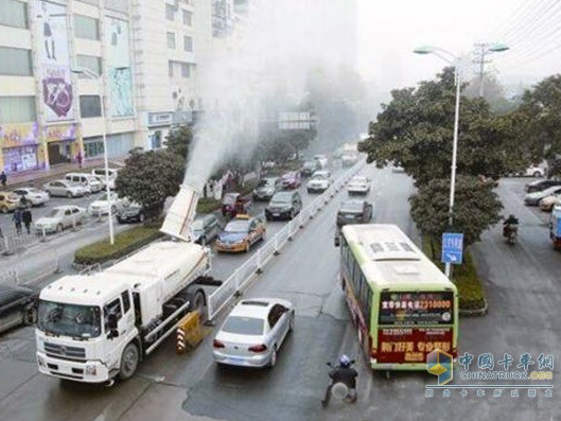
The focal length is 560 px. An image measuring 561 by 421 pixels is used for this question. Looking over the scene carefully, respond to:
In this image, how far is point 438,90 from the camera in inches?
1167

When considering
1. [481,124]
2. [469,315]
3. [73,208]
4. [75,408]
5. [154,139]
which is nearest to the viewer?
[75,408]

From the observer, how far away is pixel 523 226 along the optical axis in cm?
3513

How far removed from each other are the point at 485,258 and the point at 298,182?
2724 cm

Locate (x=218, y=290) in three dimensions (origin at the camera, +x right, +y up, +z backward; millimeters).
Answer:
(-2193, -2835, -20092)

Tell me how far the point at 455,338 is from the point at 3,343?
1398 centimetres

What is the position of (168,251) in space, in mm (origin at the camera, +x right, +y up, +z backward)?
(-3920, -1442, -19629)

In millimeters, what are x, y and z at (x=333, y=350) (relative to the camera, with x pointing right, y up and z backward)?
(1621, -4283, -17299)

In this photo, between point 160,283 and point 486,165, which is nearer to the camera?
point 160,283

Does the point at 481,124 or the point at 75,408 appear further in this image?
the point at 481,124

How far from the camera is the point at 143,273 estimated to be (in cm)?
1689

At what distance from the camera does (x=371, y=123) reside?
3061 cm

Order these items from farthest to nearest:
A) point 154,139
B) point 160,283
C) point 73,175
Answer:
point 154,139 > point 73,175 > point 160,283

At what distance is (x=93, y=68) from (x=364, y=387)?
175ft

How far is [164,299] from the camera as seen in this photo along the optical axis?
17325 millimetres

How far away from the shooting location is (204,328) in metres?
18.9

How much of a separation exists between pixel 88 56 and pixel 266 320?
50.9 metres

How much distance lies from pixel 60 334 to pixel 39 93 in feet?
144

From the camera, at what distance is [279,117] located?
53.8 metres

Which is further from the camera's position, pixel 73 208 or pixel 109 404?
pixel 73 208

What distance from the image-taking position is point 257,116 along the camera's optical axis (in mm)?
52141

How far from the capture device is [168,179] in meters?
32.3

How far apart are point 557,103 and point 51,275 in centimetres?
2576
